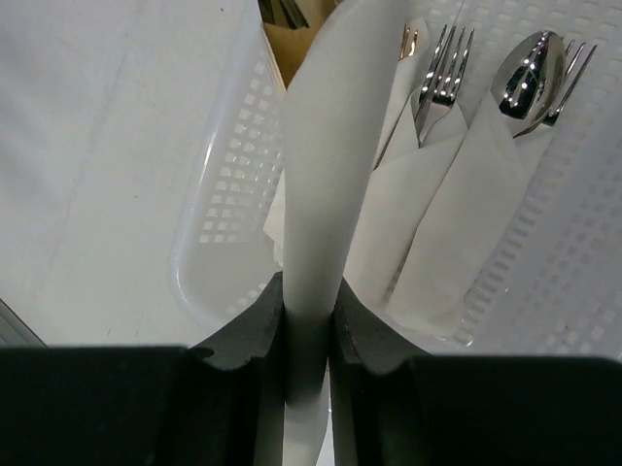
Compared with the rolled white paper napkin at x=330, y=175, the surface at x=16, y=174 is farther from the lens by 402 millimeters.
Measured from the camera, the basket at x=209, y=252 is 282 millimeters away.
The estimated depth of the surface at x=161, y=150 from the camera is 398 millimeters.
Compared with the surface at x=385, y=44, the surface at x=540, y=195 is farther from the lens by 192 millimeters.
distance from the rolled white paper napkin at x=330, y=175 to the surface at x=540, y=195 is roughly 240 millimeters
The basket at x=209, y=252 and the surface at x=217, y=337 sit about 205 millimeters from each other.
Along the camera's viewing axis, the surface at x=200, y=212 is 258 millimeters out.
